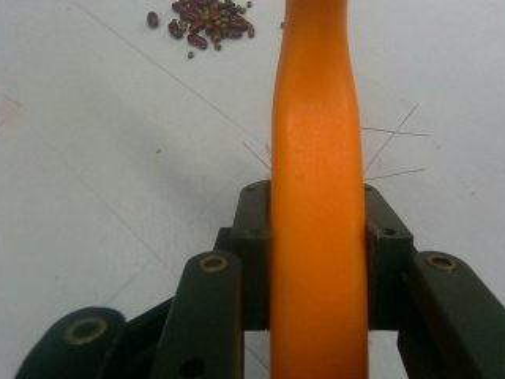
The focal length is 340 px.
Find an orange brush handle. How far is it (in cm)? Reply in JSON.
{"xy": [319, 266], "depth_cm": 7.8}
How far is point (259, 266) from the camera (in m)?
0.077
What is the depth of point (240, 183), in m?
0.209
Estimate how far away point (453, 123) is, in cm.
22.3
